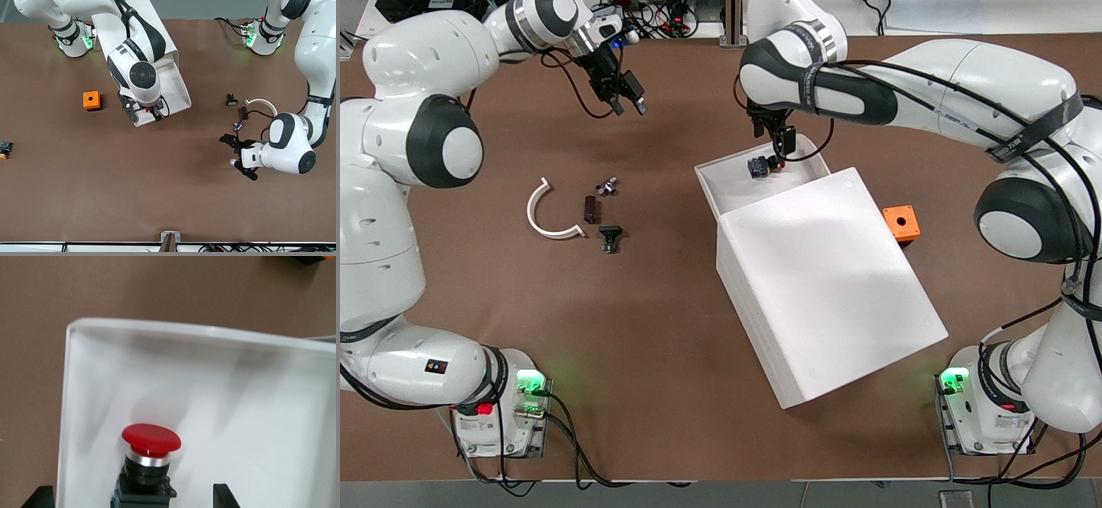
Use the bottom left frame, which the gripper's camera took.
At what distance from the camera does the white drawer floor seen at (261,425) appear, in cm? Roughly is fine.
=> approx. 21 centimetres
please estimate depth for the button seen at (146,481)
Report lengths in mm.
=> approx. 164 millimetres
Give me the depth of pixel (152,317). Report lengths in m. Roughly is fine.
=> approx. 0.33 metres
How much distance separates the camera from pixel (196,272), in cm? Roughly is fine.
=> approx. 33 centimetres
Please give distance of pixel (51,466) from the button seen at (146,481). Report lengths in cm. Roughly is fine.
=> approx. 20 centimetres
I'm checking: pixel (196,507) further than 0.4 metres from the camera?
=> no
